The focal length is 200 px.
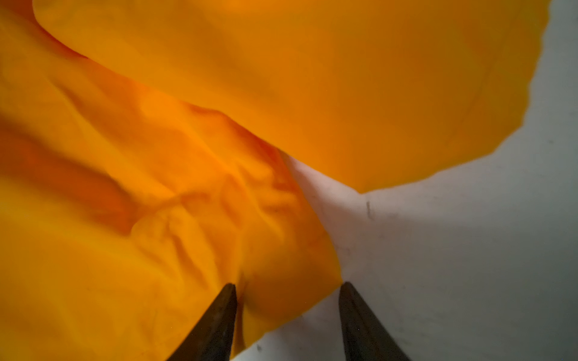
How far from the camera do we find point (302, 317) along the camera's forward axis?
99mm

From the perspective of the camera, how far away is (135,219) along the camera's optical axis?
0.356 ft

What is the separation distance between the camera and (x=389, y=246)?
0.095m

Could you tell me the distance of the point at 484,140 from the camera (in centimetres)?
8.9

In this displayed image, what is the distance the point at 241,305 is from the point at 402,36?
0.142 meters

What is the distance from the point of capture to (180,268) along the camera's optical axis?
102mm

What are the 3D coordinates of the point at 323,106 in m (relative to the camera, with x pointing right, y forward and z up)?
(0.017, 0.098, 0.032)

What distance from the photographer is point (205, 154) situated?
4.05 inches

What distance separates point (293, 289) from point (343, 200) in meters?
0.046

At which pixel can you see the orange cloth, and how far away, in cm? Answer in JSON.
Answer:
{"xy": [188, 156], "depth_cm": 10.5}

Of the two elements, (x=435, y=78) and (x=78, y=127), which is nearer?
(x=435, y=78)

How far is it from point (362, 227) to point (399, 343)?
0.162 ft

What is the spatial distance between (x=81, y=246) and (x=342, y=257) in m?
0.139

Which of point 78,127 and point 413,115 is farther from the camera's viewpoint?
point 78,127

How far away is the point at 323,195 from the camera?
0.103 metres

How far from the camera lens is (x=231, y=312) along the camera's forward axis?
87mm

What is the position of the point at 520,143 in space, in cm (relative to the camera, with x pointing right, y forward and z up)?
(10.2, 8.9, 1.4)
